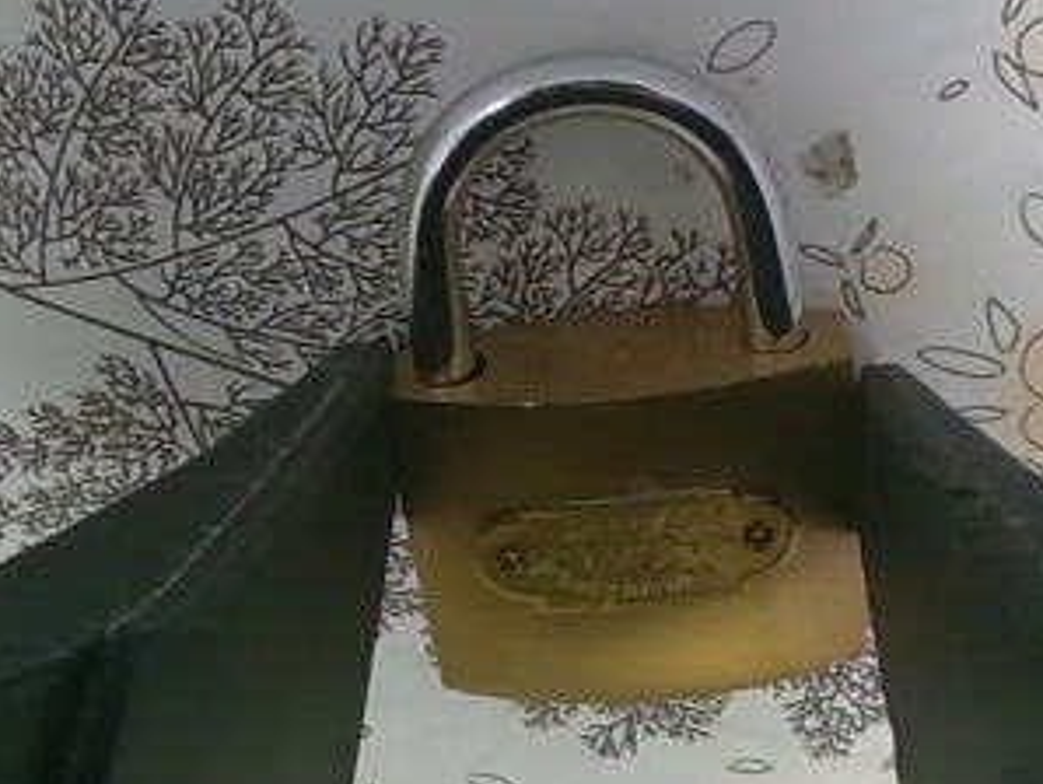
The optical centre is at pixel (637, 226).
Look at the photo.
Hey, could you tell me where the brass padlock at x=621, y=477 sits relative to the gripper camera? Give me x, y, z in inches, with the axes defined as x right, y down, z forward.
(-0.1, 1.0, 5.4)
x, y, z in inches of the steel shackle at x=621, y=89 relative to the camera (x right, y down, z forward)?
(-0.1, -0.5, 5.2)
